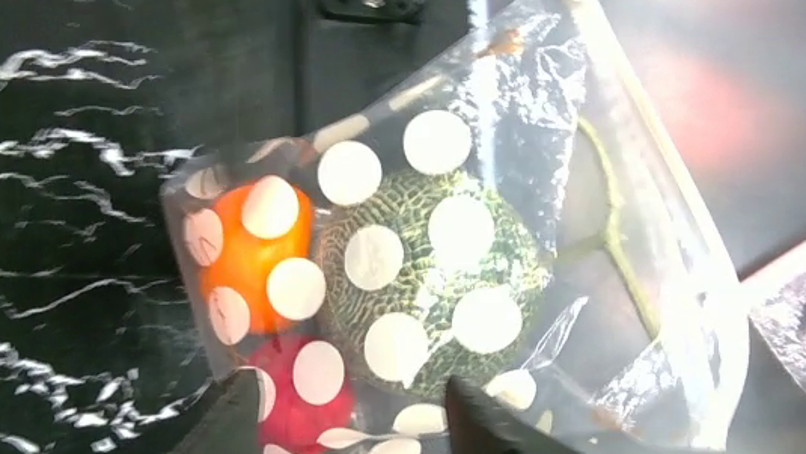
Give the straight-line distance between the green netted melon and the tool tip. Report lengths in centimetres. A rough figure will do. Digits only. Answer: 10
